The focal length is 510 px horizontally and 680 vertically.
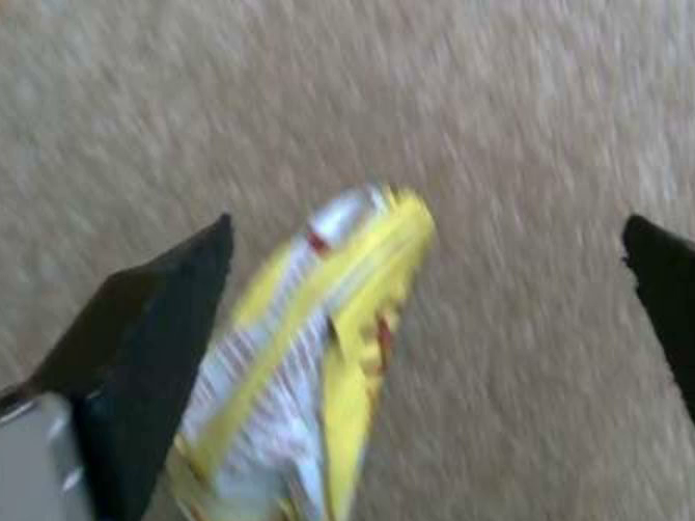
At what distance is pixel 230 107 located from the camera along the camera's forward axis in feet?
0.719

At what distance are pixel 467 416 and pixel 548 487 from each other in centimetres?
3.0

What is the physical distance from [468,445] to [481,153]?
85mm

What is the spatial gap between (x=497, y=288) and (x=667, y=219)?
0.221 feet

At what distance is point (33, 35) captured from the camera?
0.242m

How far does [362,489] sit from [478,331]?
0.057m

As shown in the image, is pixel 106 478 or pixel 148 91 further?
pixel 148 91

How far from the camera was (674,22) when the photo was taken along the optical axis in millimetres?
200

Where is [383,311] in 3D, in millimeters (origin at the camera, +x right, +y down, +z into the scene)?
(12, 12, 165)

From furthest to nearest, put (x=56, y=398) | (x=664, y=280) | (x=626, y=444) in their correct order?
(x=626, y=444), (x=664, y=280), (x=56, y=398)

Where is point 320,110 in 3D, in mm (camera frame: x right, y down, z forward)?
(-11, -48, 213)

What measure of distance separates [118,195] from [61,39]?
0.073 metres

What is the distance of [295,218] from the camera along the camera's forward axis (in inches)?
7.84

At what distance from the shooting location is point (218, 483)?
146 mm

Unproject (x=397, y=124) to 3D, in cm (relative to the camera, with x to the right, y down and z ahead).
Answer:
(2.1, -4.2, 20.5)

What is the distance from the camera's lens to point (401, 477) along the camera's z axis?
6.53 inches

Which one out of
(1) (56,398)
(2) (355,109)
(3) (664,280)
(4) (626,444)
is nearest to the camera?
(1) (56,398)

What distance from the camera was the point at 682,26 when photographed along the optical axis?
0.653 feet

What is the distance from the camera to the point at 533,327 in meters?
0.173

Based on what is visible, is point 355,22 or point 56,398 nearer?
point 56,398

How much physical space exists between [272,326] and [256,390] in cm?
1.6

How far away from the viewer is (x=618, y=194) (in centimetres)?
18.3
